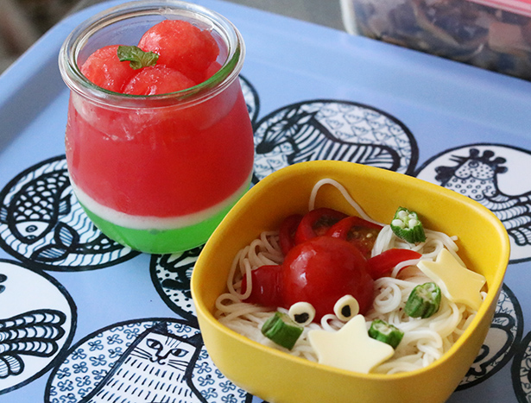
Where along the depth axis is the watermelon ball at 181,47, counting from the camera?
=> 36.6 cm.
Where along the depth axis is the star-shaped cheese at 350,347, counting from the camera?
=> 32.3 cm.
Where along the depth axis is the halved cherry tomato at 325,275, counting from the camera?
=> 34.2 cm.
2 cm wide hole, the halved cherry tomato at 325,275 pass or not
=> no
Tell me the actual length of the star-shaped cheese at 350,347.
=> close to 2.8 cm
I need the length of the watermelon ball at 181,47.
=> 2.8 cm, roughly.
